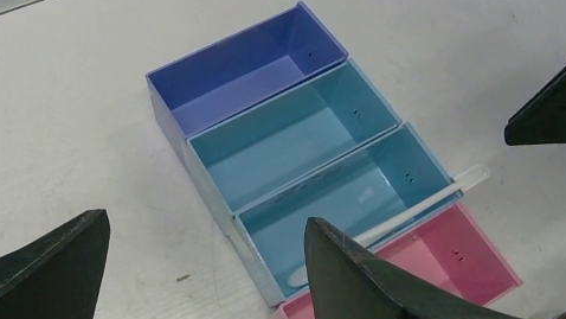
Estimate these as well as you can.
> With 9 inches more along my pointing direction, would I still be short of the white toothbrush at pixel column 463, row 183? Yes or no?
no
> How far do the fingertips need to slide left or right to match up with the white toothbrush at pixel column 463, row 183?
19.0 centimetres to the right
